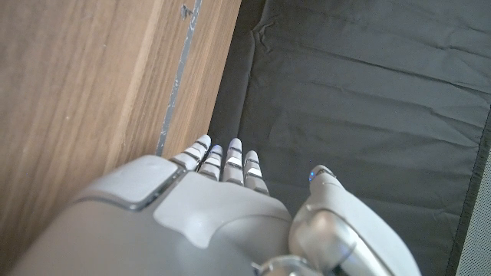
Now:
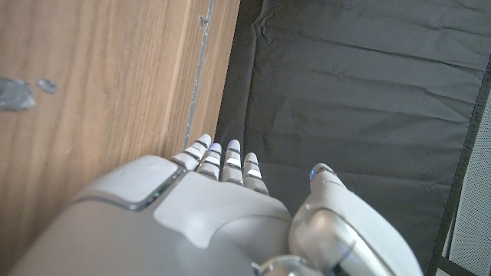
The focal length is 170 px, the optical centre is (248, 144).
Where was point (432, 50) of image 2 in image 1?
[438, 70]
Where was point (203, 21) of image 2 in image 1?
[188, 12]
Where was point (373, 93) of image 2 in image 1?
[376, 110]
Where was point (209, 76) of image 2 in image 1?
[196, 78]
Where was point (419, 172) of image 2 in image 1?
[425, 199]
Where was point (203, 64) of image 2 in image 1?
[188, 63]
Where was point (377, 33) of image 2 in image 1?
[381, 48]
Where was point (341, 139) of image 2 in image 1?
[342, 158]
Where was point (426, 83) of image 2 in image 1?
[432, 104]
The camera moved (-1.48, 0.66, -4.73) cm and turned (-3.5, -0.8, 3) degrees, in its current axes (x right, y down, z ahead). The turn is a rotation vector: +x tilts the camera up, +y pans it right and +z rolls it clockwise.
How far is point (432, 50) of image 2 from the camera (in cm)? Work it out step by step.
In image 1: (438, 70)
Lens distortion: small, but non-square pixels can throw off triangulation
Estimated depth ≈ 52.0 cm
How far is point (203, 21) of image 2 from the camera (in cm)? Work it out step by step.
In image 1: (188, 12)
Lens distortion: small, but non-square pixels can throw off triangulation
Estimated depth ≈ 25.9 cm
